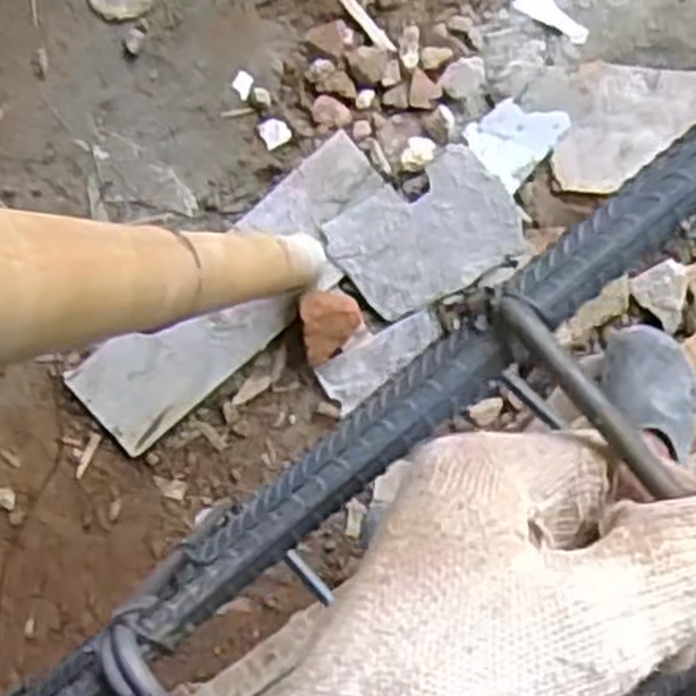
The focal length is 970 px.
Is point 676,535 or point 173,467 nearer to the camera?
point 676,535

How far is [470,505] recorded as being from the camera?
0.801ft

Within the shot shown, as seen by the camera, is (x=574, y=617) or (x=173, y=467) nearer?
(x=574, y=617)

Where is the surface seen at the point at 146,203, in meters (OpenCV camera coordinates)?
(-0.287, -0.206, 1.382)

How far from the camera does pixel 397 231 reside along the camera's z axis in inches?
51.55

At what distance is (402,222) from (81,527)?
2.121ft

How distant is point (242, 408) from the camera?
1392mm

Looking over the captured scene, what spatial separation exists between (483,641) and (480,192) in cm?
109.8

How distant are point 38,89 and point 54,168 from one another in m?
0.11

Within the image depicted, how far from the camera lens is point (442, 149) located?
1282mm

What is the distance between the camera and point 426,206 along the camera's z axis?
1.29 meters

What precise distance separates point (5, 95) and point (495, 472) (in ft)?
4.24

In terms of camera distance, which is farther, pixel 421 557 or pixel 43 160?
pixel 43 160

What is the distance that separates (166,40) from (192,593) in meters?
1.18

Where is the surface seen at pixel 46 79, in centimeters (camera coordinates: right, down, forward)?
(-42.2, -37.5, 136.5)

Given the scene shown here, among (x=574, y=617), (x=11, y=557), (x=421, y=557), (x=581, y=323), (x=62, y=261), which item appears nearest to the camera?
(x=574, y=617)

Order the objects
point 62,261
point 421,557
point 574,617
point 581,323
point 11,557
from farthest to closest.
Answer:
point 11,557 > point 581,323 > point 62,261 > point 421,557 > point 574,617

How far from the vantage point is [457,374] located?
0.28m

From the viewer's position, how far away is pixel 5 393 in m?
1.42

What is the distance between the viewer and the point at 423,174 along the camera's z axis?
1288 millimetres

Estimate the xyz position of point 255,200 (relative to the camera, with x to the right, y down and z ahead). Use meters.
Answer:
(-0.129, -0.206, 1.362)

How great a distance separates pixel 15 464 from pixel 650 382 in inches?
35.78

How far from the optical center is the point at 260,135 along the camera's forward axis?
1341 mm
